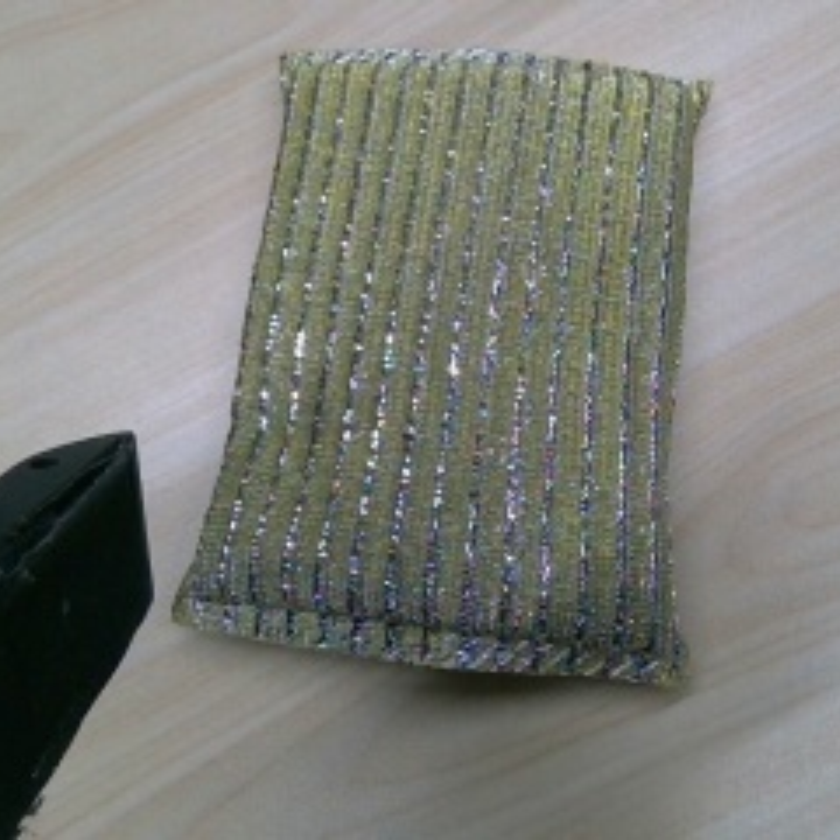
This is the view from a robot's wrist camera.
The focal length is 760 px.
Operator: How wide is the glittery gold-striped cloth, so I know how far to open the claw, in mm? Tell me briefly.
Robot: To fit around the glittery gold-striped cloth, the fingers should spread 89mm.
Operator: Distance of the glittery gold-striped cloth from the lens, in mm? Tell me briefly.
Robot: The distance from the camera to the glittery gold-striped cloth is 144mm.
